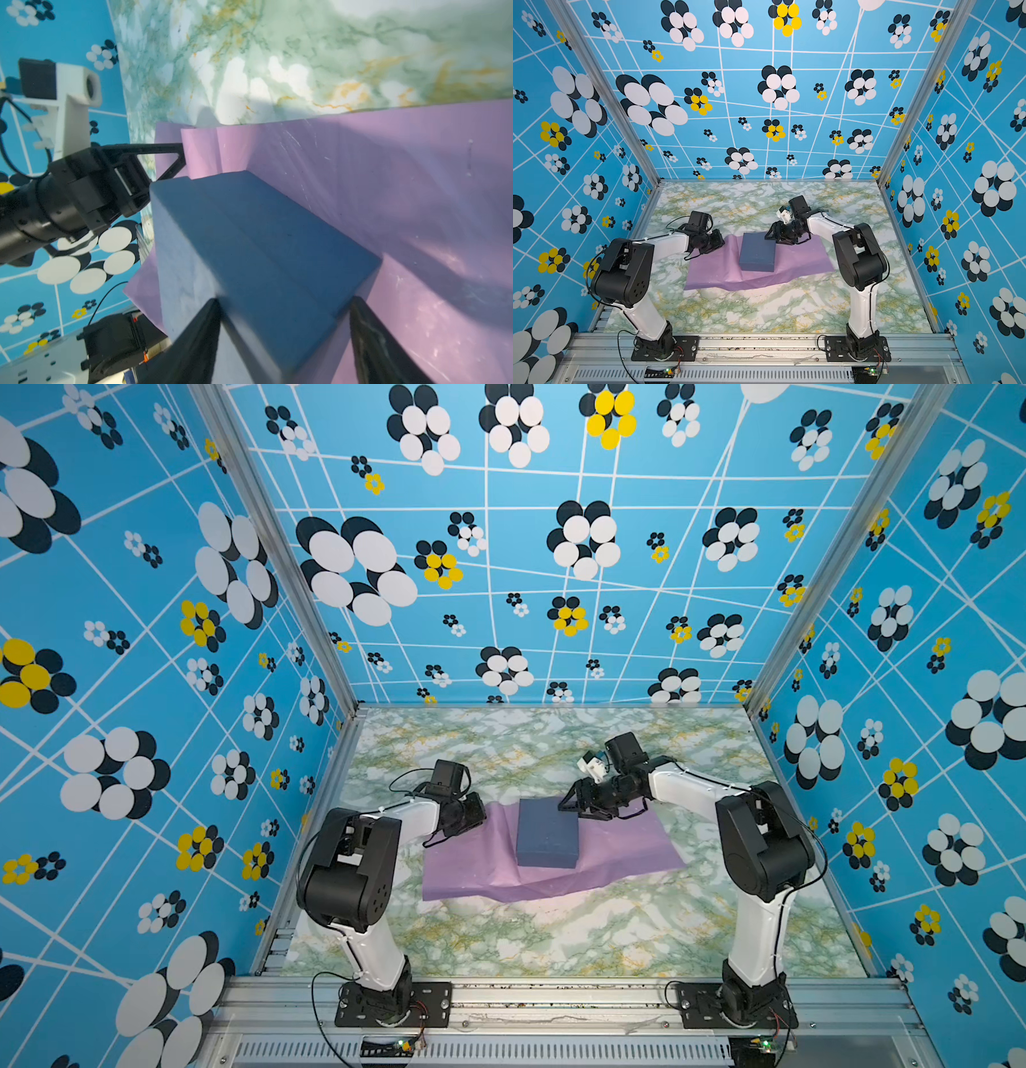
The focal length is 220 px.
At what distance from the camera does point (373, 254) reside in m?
0.109

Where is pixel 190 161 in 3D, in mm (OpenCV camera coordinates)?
(-78, -36, 275)

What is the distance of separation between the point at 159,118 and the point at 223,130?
188mm

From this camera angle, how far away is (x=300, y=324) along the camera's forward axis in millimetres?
75

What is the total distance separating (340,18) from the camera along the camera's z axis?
0.101 metres

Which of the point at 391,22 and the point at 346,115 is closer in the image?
the point at 391,22

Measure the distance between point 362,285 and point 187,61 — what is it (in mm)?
257

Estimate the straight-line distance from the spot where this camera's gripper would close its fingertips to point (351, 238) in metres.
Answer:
0.055

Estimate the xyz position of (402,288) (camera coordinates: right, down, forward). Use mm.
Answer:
(74, 46, 101)

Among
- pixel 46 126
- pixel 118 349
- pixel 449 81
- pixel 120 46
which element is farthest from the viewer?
pixel 120 46

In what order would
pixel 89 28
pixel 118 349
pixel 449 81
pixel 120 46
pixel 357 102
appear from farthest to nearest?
pixel 89 28 → pixel 120 46 → pixel 118 349 → pixel 357 102 → pixel 449 81

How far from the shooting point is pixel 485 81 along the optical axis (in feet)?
0.211

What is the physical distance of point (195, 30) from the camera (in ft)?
0.701

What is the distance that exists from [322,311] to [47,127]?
27.7 cm

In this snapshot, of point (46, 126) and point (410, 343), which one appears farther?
point (46, 126)

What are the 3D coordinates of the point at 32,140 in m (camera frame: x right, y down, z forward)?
(-0.462, -0.102, 0.515)

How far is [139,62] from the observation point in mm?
373

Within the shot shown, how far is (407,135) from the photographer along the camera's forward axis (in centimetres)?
8.7

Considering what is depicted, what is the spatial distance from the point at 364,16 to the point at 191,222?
5.01 inches

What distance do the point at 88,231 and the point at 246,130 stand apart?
200 mm

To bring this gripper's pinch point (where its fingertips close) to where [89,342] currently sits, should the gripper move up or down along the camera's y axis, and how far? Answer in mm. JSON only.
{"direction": "down", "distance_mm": 188}

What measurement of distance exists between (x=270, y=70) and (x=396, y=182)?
0.348 feet

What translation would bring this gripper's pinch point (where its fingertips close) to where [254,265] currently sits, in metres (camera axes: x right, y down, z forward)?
(-0.012, -0.018, 0.002)

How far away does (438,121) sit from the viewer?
77 millimetres

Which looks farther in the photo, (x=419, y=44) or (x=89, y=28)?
(x=89, y=28)

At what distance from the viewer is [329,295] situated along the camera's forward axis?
0.278 feet

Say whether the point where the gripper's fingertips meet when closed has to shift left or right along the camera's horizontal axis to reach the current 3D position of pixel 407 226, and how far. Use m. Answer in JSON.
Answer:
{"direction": "right", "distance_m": 0.060}
